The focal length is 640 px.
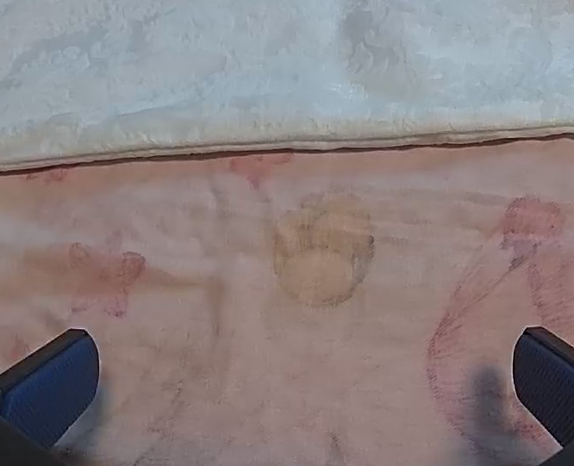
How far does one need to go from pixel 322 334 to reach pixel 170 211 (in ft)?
0.22

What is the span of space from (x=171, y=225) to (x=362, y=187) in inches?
2.52

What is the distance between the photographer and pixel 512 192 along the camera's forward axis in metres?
0.20

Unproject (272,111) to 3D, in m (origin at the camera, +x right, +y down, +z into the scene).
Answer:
(-0.005, -0.043, 0.227)

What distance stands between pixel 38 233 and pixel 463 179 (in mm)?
146

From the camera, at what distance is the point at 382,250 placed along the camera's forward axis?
7.70 inches

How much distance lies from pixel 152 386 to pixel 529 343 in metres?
0.11

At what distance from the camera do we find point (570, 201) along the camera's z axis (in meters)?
0.19

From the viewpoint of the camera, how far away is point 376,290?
0.19 meters

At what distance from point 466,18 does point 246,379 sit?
6.52 inches

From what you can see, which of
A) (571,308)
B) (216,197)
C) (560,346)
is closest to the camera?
(560,346)

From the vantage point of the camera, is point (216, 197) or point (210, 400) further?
point (216, 197)

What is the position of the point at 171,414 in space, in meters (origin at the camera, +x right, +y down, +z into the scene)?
(-0.033, 0.052, 0.177)

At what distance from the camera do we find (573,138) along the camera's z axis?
20.6cm

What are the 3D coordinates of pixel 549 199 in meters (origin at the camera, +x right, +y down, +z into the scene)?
(0.084, -0.010, 0.195)

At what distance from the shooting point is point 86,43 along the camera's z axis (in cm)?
26.2

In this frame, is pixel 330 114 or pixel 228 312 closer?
pixel 228 312

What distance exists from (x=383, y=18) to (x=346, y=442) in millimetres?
166

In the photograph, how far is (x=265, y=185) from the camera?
0.701ft

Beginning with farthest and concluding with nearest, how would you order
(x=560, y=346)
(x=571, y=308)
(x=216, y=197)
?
(x=216, y=197) > (x=571, y=308) > (x=560, y=346)

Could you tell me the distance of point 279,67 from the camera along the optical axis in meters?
0.24

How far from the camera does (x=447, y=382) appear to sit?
6.75 inches

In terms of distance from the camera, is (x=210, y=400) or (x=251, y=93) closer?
(x=210, y=400)
